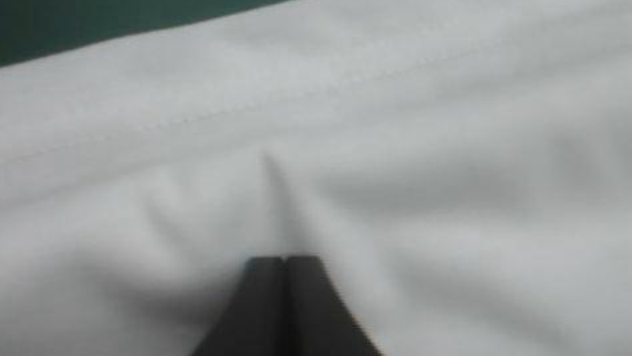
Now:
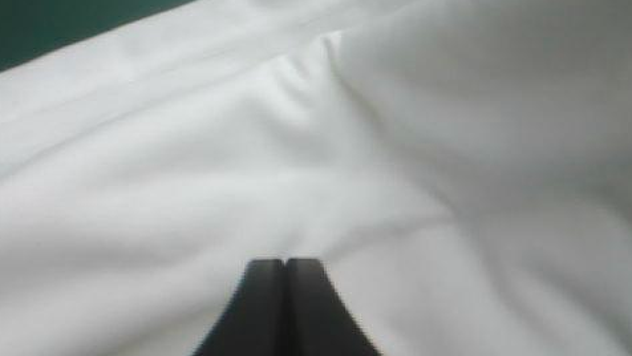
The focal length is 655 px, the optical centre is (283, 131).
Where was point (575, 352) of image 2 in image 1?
out of view
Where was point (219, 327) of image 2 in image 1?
on the gripper
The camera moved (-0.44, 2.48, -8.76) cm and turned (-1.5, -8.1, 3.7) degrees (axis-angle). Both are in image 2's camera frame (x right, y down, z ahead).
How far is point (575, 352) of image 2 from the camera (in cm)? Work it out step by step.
Match in image 1: out of view, so can't triangulate
Estimated depth: about 21.2 cm
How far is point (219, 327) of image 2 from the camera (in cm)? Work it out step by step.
Match in image 1: it moves with the camera, so can't triangulate
Estimated depth: about 9.1 cm
